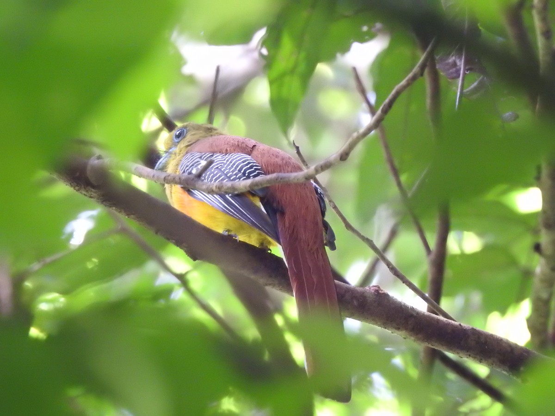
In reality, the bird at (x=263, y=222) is 0.074 m wide.
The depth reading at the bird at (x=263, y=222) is 0.744 m.
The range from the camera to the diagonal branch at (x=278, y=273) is 0.714 m.
